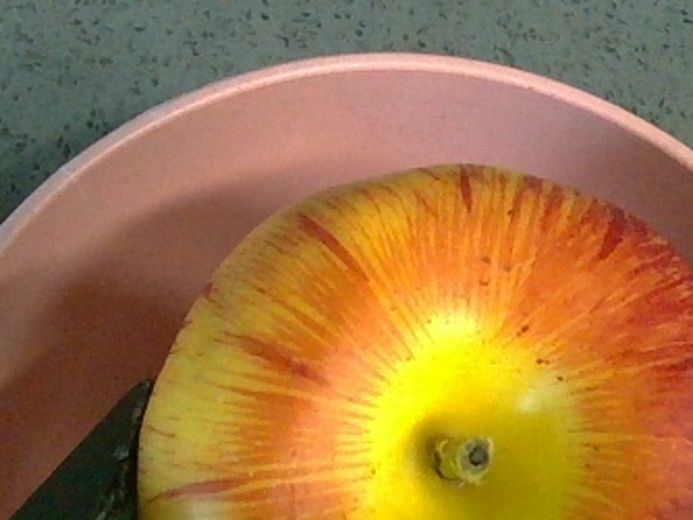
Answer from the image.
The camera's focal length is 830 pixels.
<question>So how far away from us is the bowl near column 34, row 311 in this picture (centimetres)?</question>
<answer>It's 11.1cm away.</answer>
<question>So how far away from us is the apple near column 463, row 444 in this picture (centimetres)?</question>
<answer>It's 7.6cm away.</answer>
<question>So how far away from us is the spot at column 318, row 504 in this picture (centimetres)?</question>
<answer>It's 7.4cm away.</answer>
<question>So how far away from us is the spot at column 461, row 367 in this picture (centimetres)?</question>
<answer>It's 7.9cm away.</answer>
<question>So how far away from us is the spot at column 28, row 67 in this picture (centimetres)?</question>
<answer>It's 18.7cm away.</answer>
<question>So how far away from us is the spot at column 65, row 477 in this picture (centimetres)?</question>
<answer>It's 7.7cm away.</answer>
